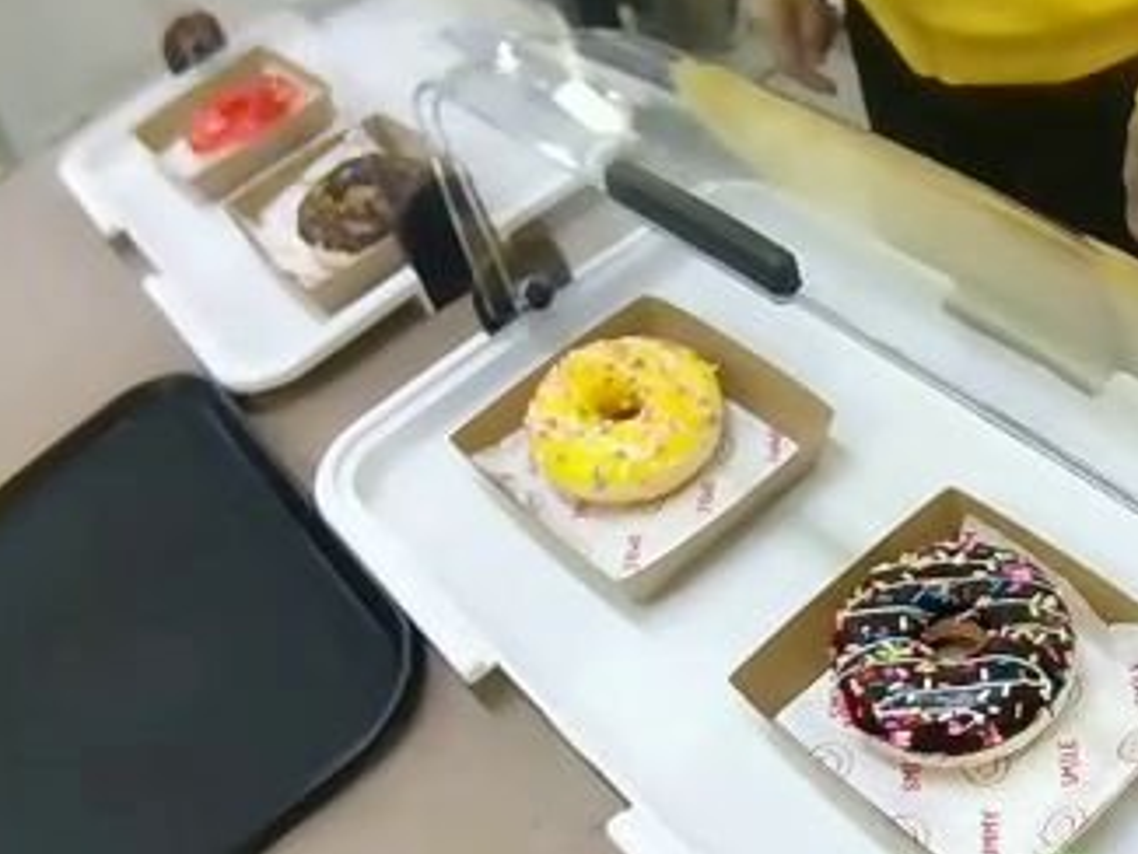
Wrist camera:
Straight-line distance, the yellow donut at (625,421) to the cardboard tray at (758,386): 6.5 centimeters.
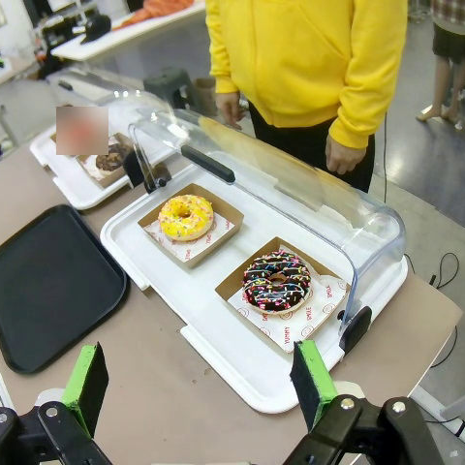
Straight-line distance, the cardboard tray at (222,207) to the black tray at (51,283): 33.7 centimeters.
